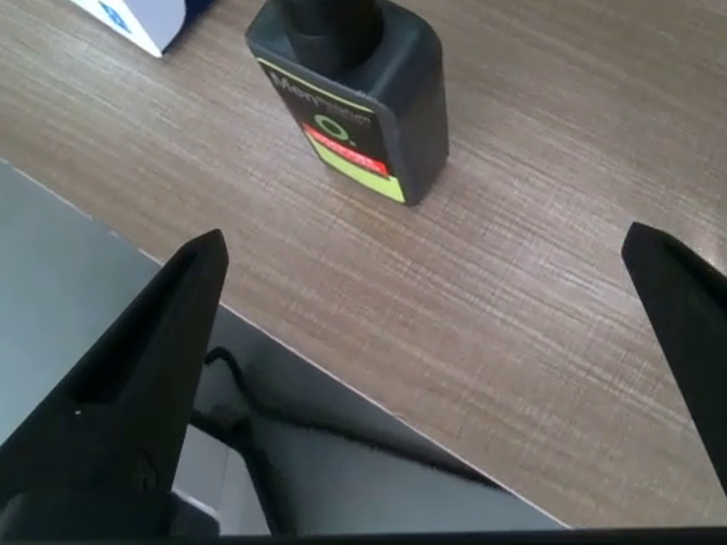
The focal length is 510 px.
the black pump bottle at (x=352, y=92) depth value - 0.161m.
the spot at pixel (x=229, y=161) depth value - 0.279m.
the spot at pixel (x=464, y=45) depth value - 0.269m.
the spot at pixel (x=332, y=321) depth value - 0.251m.
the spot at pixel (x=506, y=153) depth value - 0.252m.
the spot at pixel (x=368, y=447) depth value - 0.934m.
